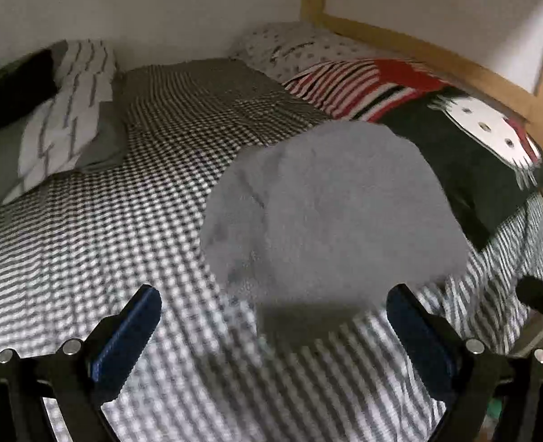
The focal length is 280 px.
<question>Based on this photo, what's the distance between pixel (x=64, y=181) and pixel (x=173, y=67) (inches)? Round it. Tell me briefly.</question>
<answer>Straight line: 27 inches.</answer>
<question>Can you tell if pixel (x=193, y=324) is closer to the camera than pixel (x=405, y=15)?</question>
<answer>yes</answer>
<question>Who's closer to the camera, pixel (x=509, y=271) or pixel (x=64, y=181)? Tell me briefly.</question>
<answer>Looks like pixel (x=509, y=271).</answer>
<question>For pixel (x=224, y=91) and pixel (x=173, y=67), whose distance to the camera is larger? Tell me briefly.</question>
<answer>Farther: pixel (x=173, y=67)</answer>
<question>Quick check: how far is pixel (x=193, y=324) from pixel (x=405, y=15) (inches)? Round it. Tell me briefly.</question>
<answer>About 35 inches apart.</answer>
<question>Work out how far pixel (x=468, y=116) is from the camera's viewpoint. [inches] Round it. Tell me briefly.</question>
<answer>14 inches from the camera.</answer>
